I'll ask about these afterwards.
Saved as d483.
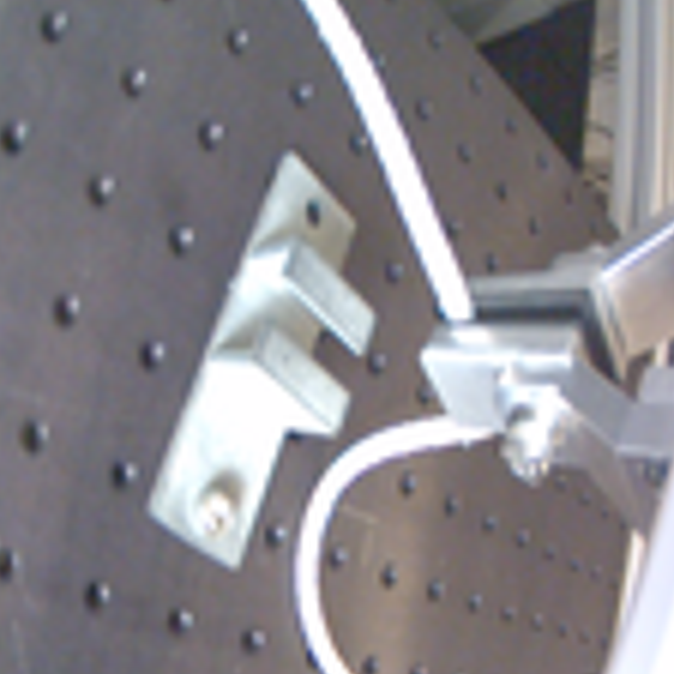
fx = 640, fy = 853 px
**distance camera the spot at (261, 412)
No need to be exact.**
about 18 centimeters

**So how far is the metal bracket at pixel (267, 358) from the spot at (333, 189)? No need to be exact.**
about 6 centimeters

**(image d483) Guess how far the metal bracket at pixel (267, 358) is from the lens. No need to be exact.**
about 15 centimeters

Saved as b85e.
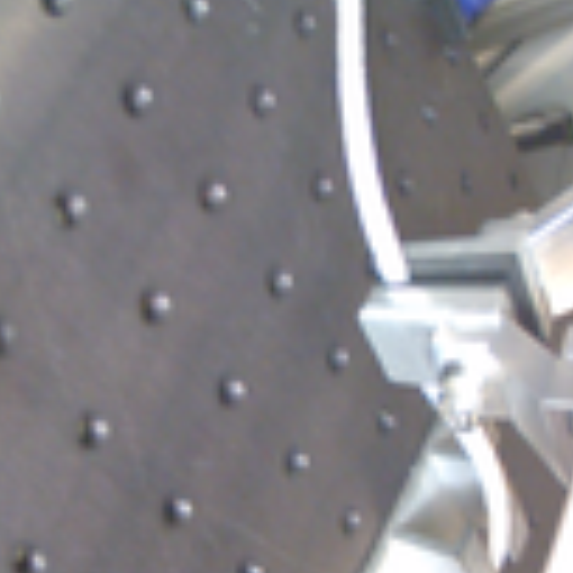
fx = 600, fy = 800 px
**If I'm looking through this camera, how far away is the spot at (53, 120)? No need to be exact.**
about 11 centimeters

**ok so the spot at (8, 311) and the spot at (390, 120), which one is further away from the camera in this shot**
the spot at (390, 120)

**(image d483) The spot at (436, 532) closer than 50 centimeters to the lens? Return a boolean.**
true

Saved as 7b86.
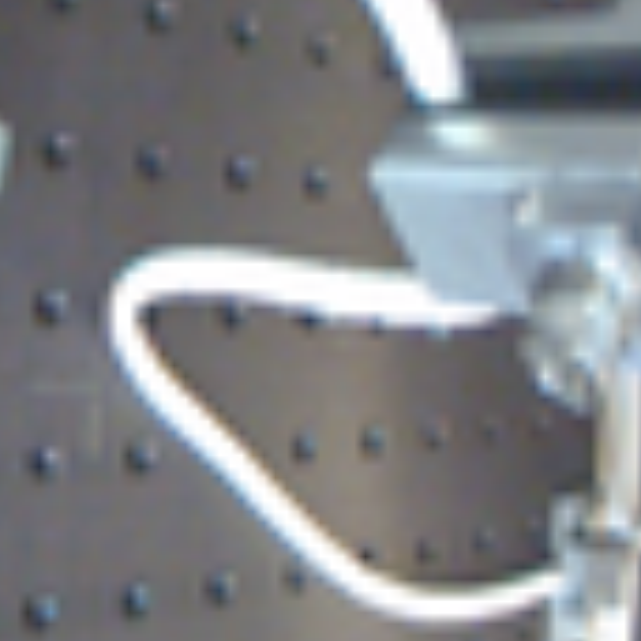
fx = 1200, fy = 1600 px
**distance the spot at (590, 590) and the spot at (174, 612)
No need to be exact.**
about 16 centimeters

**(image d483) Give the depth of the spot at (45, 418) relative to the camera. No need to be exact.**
about 14 centimeters

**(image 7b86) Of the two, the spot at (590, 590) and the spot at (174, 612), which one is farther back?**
the spot at (590, 590)

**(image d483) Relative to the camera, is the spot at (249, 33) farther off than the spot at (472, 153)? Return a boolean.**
false

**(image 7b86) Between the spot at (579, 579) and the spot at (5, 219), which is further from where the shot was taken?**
the spot at (579, 579)

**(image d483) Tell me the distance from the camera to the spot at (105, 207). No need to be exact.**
about 15 centimeters

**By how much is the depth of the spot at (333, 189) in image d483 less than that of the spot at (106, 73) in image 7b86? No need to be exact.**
5 centimeters

